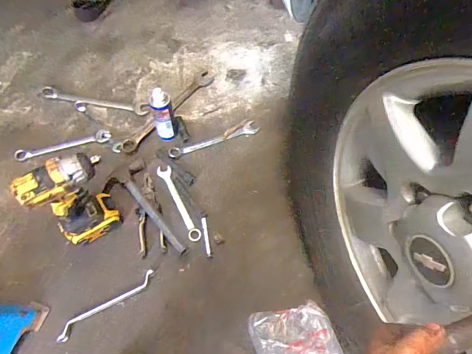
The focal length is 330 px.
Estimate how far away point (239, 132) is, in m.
0.877
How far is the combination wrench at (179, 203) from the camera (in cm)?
77.9
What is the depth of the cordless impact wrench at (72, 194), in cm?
64.8
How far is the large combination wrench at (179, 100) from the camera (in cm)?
90.7
